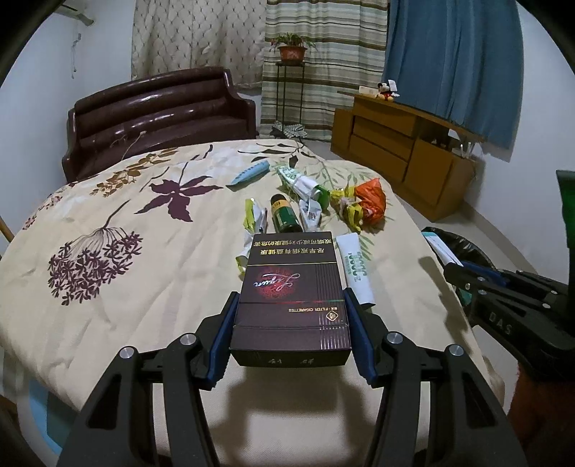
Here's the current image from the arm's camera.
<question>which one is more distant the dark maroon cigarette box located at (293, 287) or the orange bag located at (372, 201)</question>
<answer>The orange bag</answer>
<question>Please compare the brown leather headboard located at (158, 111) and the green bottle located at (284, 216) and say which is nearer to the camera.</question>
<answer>The green bottle</answer>
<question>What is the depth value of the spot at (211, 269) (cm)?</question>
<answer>19 centimeters</answer>
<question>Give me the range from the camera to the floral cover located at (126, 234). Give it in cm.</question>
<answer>22 centimeters</answer>
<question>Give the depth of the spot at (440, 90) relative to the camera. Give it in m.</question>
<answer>1.22 meters</answer>
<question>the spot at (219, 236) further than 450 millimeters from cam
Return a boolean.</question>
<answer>False</answer>
